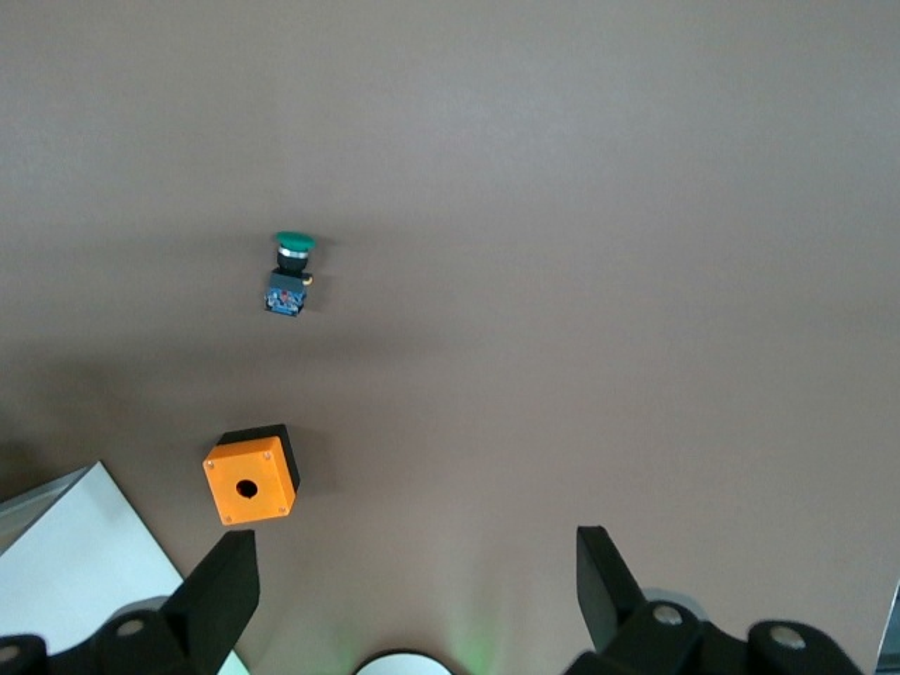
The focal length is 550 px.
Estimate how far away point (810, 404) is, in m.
0.642
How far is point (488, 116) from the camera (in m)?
0.524
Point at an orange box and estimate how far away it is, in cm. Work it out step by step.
Pixel: (251, 467)
Opposite edges: (244, 431), (259, 519)
Size in pixels = sqrt((259 - 244)**2 + (519 - 431)**2) = 89 px
Actual size ~ 9.7 cm
Depth = focal length * actual size / size in pixels = 550 * 9.7 / 89 = 59.9 cm
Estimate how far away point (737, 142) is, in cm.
54.6
